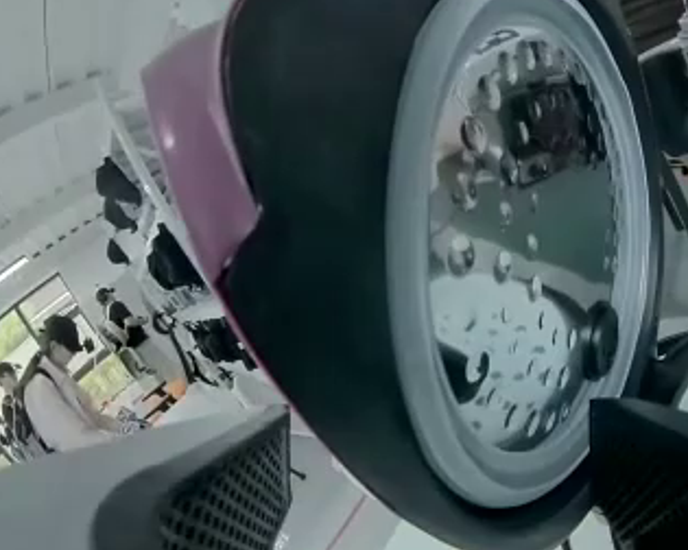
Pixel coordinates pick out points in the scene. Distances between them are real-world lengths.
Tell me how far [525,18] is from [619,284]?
0.162 meters

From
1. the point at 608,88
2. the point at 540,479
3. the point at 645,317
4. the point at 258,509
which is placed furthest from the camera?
the point at 645,317

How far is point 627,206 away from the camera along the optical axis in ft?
0.500

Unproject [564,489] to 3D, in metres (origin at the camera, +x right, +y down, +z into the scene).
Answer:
(0.089, 0.098, 0.109)

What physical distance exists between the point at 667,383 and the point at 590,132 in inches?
7.43

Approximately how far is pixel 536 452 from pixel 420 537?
380 millimetres

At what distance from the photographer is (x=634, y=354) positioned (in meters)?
0.162

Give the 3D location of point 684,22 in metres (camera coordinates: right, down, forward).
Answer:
(0.213, -0.169, 0.103)

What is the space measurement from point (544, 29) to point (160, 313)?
2.692 meters

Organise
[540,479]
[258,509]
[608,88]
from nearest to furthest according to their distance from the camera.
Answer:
[258,509] < [540,479] < [608,88]

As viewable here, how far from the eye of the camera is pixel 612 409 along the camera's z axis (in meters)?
0.062

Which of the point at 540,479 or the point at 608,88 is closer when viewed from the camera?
the point at 540,479

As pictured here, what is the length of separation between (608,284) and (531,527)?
5.28 inches

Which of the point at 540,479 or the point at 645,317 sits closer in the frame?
the point at 540,479

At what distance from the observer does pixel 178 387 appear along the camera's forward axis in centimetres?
244.2

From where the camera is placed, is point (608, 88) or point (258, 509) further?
point (608, 88)

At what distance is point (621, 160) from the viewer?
142 millimetres

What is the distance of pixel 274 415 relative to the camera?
0.083 meters

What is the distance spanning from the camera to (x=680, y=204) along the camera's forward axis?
0.664 metres

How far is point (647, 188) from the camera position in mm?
156

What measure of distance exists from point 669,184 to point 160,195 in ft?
5.620

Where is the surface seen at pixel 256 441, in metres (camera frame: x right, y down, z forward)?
(-0.021, 0.038, 0.074)

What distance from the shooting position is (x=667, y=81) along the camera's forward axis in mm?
131
